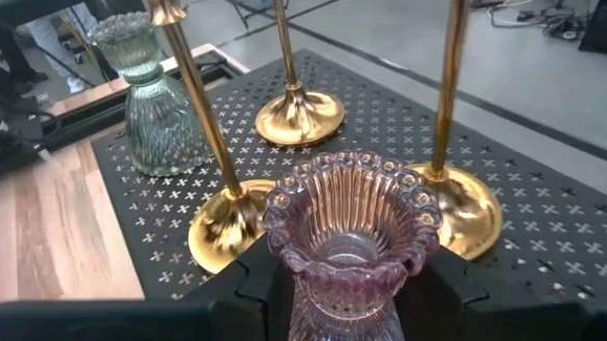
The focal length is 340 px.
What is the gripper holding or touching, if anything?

A purple-pink ribbed glass piece

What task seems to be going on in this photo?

The gripper seems to be picking up or placing a piece of decorative glassware near some gold stands on a dark mat.

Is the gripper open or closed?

The gripper is partly closed, with its fingers around an object.

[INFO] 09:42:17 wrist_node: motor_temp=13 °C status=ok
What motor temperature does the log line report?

The log line reports a motor temperature of 13 °C.

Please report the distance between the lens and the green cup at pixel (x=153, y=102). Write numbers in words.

Twenty-two centimetres

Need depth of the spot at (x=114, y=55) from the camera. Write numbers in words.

Twenty centimetres

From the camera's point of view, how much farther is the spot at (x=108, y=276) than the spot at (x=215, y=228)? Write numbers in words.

Sixteen centimetres

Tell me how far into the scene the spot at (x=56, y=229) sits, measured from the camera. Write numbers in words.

Forty-one centimetres

